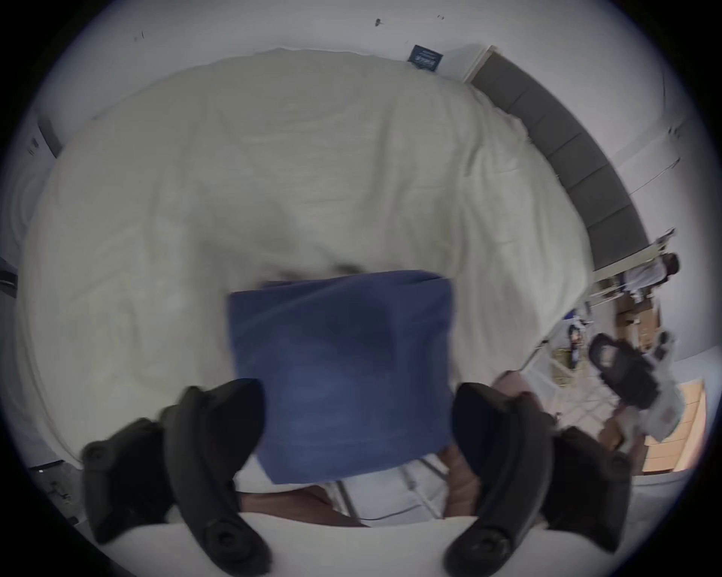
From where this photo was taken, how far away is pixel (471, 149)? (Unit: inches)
15.4 in
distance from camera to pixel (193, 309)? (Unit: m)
0.179 m
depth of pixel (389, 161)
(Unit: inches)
11.9 in
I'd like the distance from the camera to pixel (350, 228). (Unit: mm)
251 mm
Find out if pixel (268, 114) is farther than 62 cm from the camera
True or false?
false
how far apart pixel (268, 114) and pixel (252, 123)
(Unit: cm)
3.6 cm
